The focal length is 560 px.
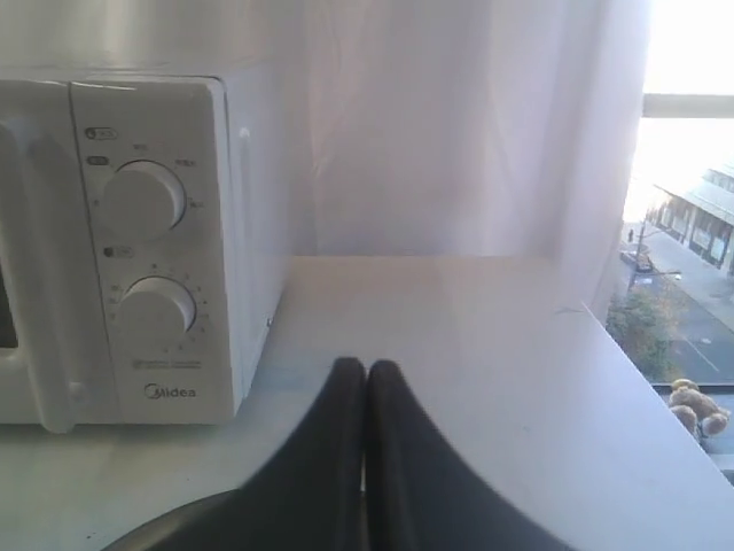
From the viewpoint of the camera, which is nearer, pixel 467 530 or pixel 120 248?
pixel 467 530

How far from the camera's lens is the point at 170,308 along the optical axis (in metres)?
0.343

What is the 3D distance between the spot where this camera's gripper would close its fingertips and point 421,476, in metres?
0.046

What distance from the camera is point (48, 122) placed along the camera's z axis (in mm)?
305

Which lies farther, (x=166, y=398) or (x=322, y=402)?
(x=166, y=398)

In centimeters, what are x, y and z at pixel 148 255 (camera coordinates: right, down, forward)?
(-13.0, 0.3, 33.9)

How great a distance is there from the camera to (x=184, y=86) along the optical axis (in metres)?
0.303

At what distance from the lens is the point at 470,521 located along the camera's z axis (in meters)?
0.065

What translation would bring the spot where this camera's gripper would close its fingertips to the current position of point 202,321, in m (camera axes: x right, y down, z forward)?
(-0.103, 0.014, 0.239)

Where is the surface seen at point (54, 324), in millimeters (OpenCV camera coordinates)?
(-195, 46, 357)

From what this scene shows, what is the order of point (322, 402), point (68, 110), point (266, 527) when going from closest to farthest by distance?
1. point (266, 527)
2. point (322, 402)
3. point (68, 110)

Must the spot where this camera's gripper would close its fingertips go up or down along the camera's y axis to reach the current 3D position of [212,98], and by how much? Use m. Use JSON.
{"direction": "up", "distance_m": 0.113}

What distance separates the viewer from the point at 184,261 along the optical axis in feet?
1.122

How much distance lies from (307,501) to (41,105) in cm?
30.5

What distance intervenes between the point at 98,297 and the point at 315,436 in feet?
1.014

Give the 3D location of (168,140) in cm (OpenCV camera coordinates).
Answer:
(-10.8, -6.0, 31.1)

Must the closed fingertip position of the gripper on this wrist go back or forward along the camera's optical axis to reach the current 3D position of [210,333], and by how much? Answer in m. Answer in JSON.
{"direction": "forward", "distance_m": 0.245}

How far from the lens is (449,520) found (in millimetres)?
65

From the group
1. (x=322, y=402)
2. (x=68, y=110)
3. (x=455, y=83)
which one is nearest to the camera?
(x=322, y=402)

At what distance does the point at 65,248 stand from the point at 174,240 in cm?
6.4

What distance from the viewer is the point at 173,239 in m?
0.334

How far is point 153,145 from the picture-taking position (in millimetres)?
312

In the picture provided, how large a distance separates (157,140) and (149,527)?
0.227m

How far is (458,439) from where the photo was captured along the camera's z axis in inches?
16.22

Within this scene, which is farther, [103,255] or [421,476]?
[103,255]

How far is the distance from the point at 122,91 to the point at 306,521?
29.1 cm

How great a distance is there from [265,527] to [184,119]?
0.920 ft
